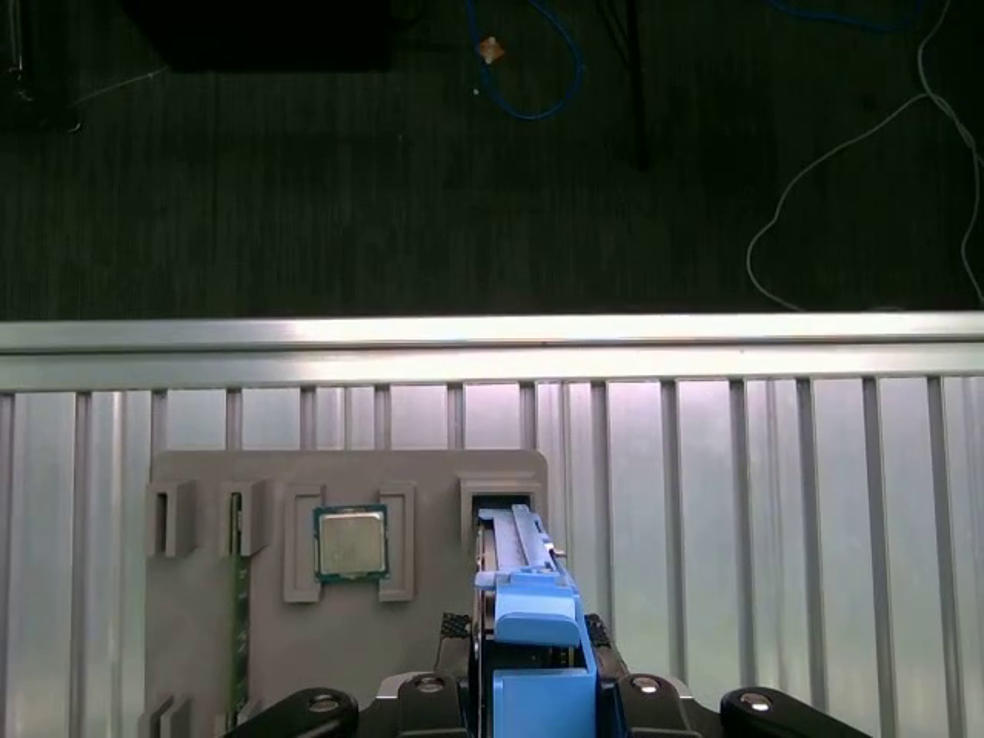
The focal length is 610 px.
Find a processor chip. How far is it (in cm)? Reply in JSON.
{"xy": [351, 541], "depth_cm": 30.4}
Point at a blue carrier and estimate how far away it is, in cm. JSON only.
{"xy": [534, 617], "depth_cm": 12.7}
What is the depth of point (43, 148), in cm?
113.4
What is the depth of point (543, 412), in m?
0.336
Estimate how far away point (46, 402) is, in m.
0.319
